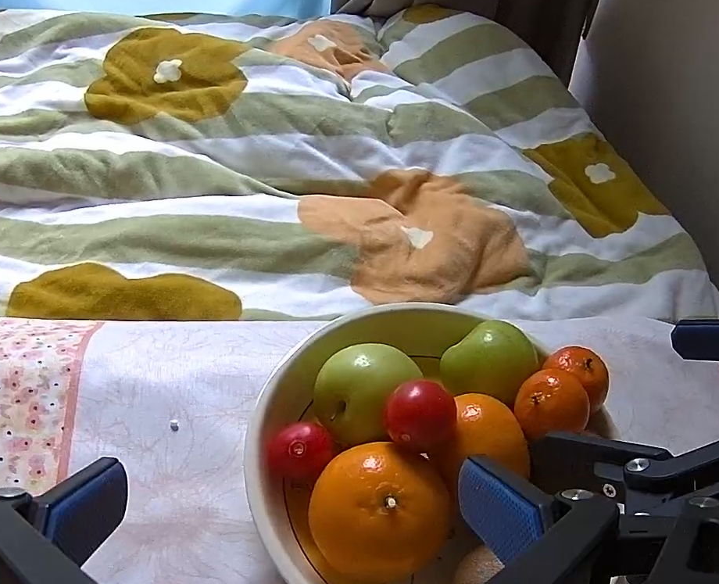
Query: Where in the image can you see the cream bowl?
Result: (280, 406)
